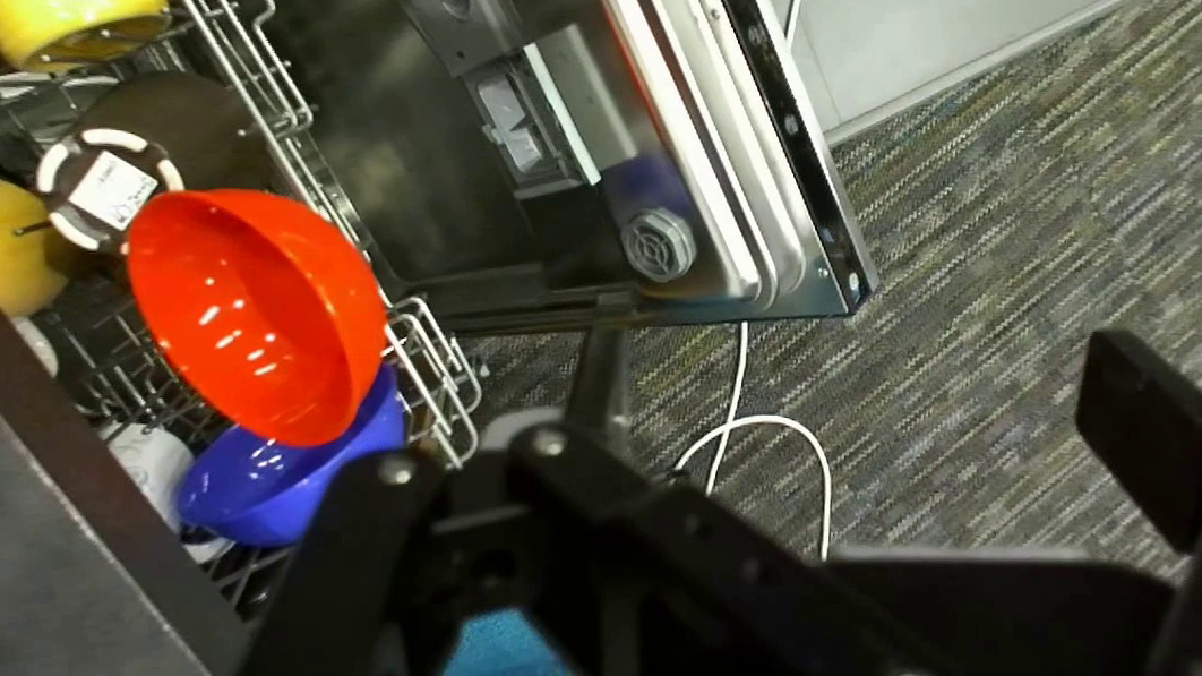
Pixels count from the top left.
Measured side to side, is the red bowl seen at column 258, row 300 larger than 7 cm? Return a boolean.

true

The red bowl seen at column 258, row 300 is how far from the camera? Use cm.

42.2 cm

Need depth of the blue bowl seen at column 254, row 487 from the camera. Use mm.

478 mm

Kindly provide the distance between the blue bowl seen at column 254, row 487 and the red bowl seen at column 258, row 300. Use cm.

12.8 cm

